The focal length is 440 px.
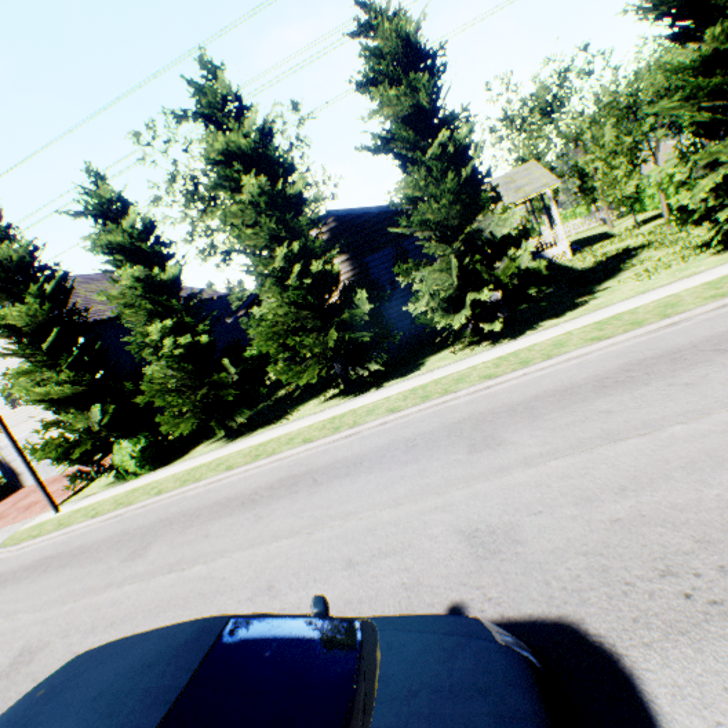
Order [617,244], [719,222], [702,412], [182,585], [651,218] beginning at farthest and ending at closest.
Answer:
[651,218] > [617,244] > [719,222] > [182,585] > [702,412]

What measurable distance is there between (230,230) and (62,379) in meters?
10.6

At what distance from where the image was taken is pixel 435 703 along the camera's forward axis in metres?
2.43

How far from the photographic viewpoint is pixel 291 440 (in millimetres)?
13275

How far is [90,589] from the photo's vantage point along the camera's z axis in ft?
30.3

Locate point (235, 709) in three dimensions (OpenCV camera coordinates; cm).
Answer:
(-73, 198, 254)

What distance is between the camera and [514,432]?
7613 millimetres

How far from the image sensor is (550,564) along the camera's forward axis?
4.39 metres

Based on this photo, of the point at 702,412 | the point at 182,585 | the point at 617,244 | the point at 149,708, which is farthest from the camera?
the point at 617,244

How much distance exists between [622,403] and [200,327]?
1416 centimetres

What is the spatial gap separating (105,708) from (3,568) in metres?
15.0

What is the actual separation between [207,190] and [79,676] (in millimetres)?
37223

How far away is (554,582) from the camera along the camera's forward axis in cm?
415

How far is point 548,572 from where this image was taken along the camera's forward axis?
430 cm

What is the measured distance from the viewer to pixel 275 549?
738cm

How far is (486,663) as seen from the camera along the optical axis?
263 centimetres

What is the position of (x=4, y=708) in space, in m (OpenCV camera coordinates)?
(-4.99, 4.81, 6.43)

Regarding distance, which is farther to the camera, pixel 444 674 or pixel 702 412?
pixel 702 412

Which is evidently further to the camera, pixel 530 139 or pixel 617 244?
pixel 530 139

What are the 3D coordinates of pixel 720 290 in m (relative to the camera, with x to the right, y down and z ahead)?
(8.22, -1.70, 9.66)

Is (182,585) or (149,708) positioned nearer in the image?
(149,708)

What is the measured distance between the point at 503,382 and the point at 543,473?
4634 mm

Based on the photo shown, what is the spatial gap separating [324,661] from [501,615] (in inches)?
79.9
